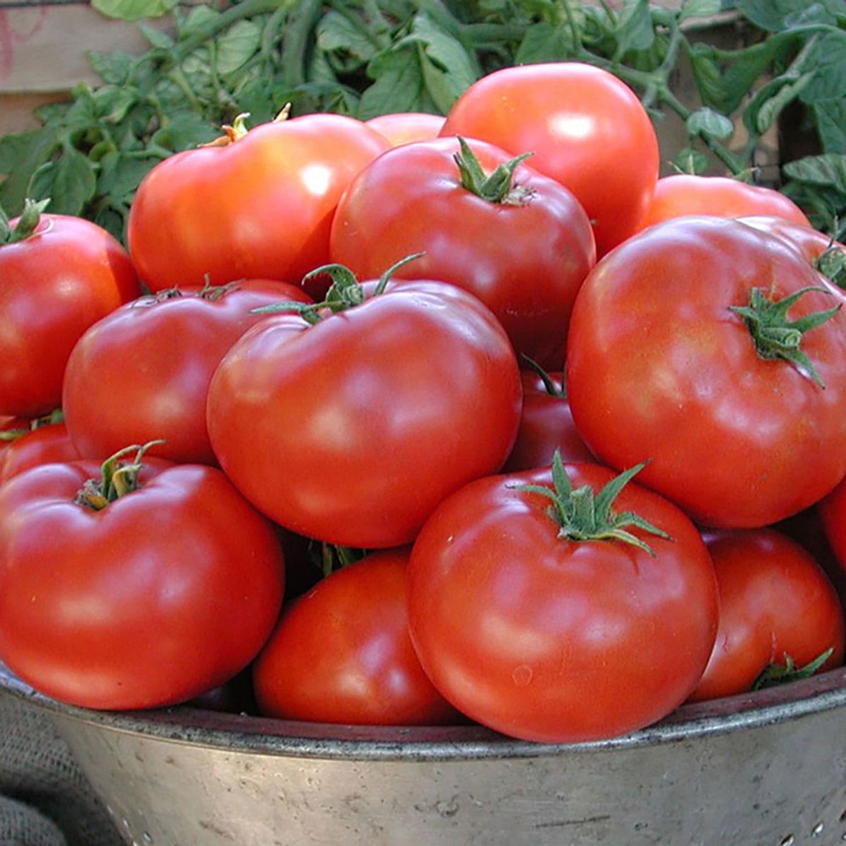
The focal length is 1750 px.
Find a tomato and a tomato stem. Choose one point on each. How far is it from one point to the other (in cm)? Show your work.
Tomato: at (367, 414), depth ~ 44.5 cm
Tomato stem: at (592, 509), depth ~ 42.2 cm
Offset across the image ~ 6.0 cm
Depth offset = 44.5 - 42.2 = 2.3 cm
Distance = sqrt(offset across the image**2 + depth offset**2) = sqrt(6.0**2 + 2.3**2) = 6.4 cm
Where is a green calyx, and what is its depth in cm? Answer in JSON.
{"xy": [336, 292], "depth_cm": 46.8}
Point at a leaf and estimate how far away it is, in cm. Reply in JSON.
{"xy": [444, 62], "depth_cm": 82.9}
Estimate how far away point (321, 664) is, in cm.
46.2
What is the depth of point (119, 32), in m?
0.936
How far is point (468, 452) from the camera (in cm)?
45.4
